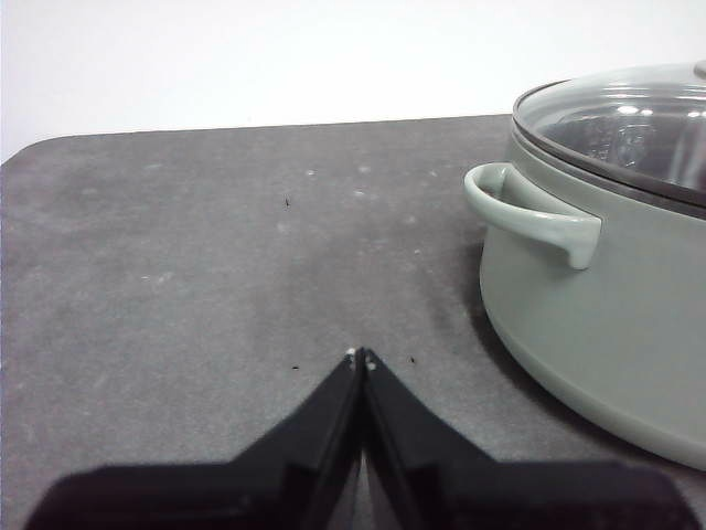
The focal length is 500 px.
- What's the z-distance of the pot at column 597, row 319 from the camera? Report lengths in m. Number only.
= 0.220
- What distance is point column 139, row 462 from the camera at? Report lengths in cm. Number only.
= 24.9
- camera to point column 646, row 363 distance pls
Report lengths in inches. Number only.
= 8.3
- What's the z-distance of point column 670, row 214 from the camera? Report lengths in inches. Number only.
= 7.3
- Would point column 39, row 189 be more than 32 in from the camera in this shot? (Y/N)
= N.
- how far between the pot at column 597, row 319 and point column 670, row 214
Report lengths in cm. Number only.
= 5.6
